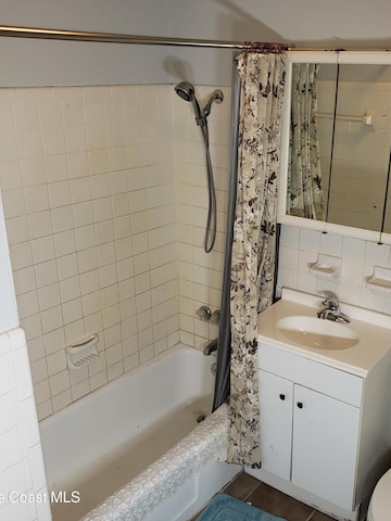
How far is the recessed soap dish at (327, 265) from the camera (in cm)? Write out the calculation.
Endpoints: (308, 263), (340, 270)
Real size: about 14.5 cm
Size in the image = sqrt((340 - 308)^2 + (270 - 263)^2) = 33 px
Focal length: about 520 px
Depth = focal length * real size / size in the image = 520 * 14.5 / 33 = 228.5 cm
